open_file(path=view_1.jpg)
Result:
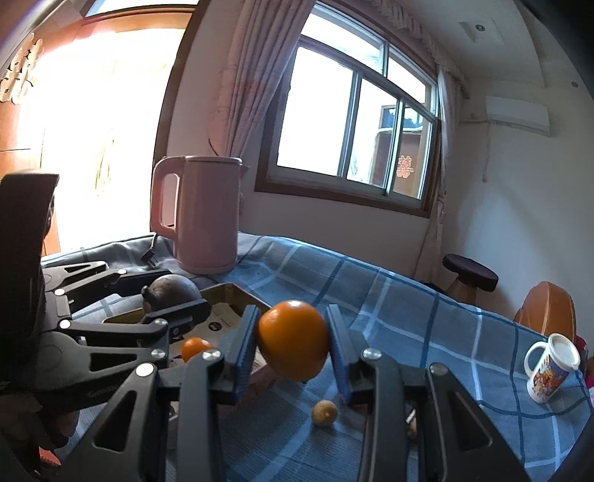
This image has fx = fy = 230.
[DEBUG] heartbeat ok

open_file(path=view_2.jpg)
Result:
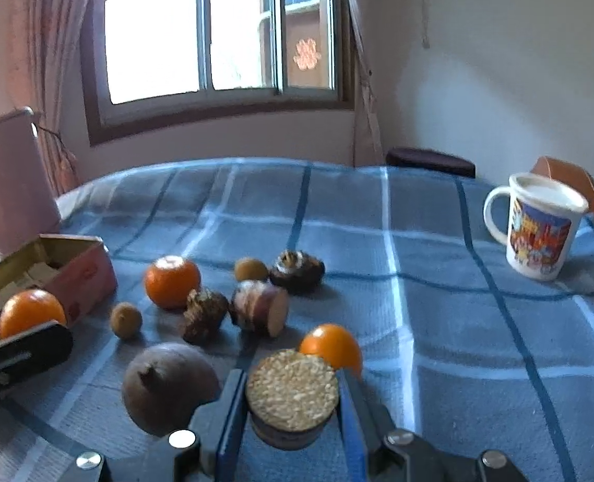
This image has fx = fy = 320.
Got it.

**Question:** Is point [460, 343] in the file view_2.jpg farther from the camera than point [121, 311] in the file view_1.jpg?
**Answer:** nope

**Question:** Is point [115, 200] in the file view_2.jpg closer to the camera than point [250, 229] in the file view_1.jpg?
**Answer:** yep

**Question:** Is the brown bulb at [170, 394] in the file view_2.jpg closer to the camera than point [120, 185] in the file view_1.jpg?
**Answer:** yep

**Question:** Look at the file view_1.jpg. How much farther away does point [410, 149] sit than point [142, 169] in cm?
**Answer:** 85.8 centimeters

